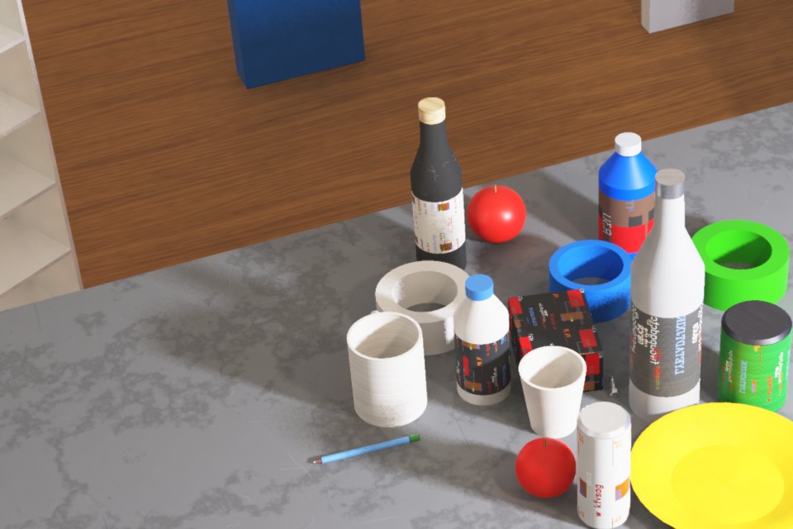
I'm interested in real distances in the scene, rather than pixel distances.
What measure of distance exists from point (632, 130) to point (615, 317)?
79.33 inches

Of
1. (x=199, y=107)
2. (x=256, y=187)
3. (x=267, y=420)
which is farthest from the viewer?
(x=199, y=107)

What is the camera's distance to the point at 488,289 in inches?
78.06

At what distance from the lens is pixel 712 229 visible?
2.204 metres

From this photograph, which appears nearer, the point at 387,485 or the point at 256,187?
the point at 387,485

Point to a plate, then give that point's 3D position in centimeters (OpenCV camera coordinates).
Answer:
(717,468), at (33.6, 21.3, 195.2)

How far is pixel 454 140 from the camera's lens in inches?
163.08

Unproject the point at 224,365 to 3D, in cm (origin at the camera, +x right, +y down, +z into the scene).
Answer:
(-19.8, 11.6, 214.2)

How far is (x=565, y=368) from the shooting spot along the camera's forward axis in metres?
2.015

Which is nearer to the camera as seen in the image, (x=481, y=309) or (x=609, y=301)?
(x=481, y=309)

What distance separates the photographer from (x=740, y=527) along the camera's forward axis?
1.878 m

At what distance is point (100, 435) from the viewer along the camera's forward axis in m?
2.063

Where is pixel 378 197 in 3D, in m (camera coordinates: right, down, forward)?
(-0.038, -0.144, 3.990)

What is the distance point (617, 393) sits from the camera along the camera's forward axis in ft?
6.725

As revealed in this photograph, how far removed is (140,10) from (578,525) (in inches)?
119.95

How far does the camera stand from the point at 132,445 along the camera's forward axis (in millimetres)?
2045

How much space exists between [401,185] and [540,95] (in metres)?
0.455

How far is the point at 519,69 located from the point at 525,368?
242.9 cm
